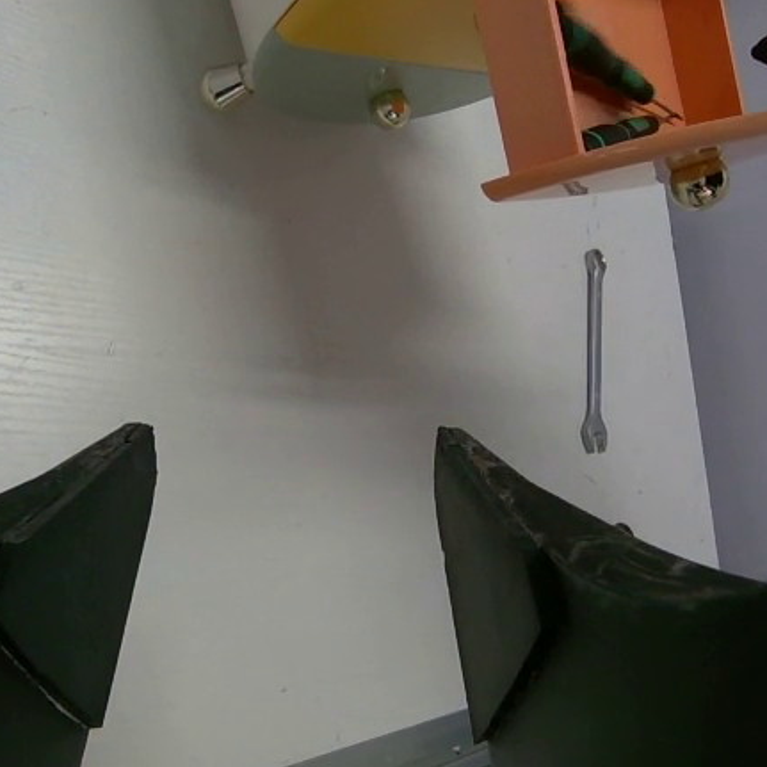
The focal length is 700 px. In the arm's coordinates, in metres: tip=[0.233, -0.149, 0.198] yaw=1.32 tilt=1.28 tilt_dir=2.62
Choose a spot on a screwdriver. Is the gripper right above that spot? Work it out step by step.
Screwdriver: pixel (589, 56)
Going straight down, the gripper lands at: (1, 497)
Offset right in the image ≈ 0.151 m
Offset up in the image ≈ 0.179 m
Image right, in the arm's axes = (cos(yaw), sin(yaw)) = (cos(1.32), sin(1.32)) = (0.248, 0.969)
Image up, in the arm's axes = (-sin(yaw), cos(yaw)) = (-0.969, 0.248)
Move = offset right × image right + offset up × image up = 0.151 × (0.248, 0.969) + 0.179 × (-0.969, 0.248) = (-0.136, 0.191) m
Target = tip + move = (0.233, -0.149) + (-0.136, 0.191) = (0.097, 0.042) m
Length of the move = √((-0.136)² + 0.191²) = 0.234 m
Lined up (within 0.02 m)? 0.234 ≥ 0.02, so no
